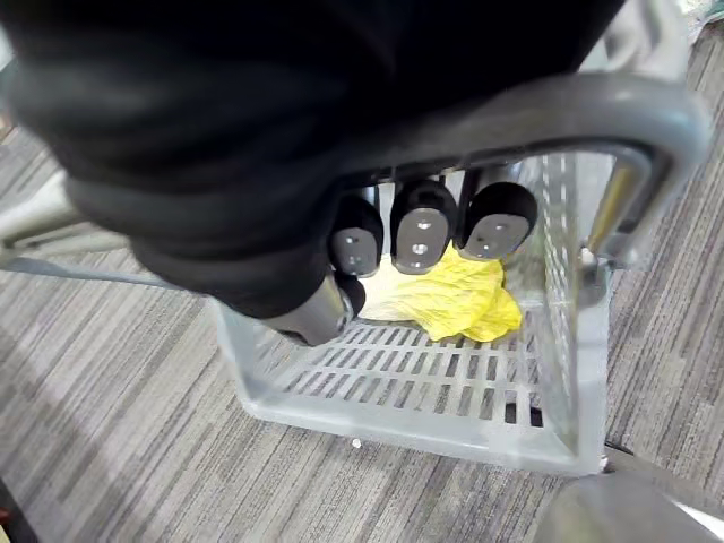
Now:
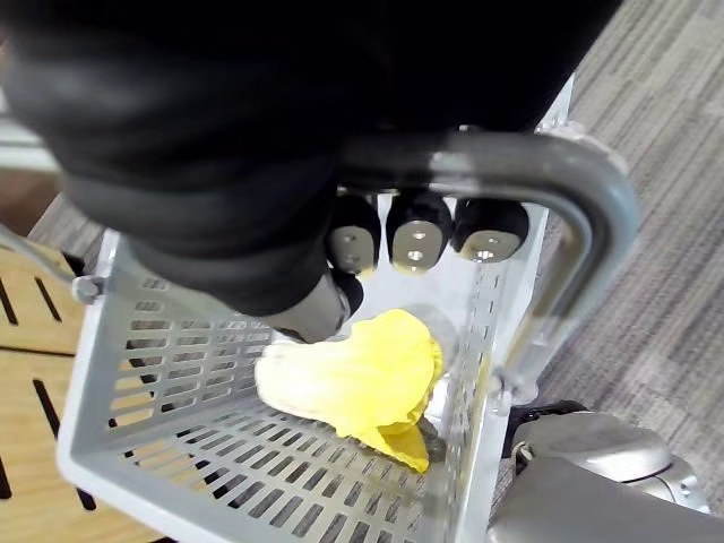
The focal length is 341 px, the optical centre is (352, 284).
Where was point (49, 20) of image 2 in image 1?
on the gripper
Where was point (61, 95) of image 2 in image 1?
on the gripper
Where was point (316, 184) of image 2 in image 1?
on the gripper
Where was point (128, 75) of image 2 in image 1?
on the gripper
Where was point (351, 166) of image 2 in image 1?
on the gripper
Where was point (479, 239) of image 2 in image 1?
on the gripper
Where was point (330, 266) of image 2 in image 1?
on the gripper
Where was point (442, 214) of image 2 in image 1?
on the gripper
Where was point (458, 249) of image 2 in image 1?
on the gripper
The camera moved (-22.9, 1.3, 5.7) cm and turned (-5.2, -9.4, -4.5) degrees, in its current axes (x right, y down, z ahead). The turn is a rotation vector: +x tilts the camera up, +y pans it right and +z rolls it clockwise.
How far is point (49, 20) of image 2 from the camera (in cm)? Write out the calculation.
Match in image 1: it moves with the camera, so can't triangulate
Depth ~ 3.7 cm
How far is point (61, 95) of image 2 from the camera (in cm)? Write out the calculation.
Match in image 1: it moves with the camera, so can't triangulate
Depth ~ 4.1 cm
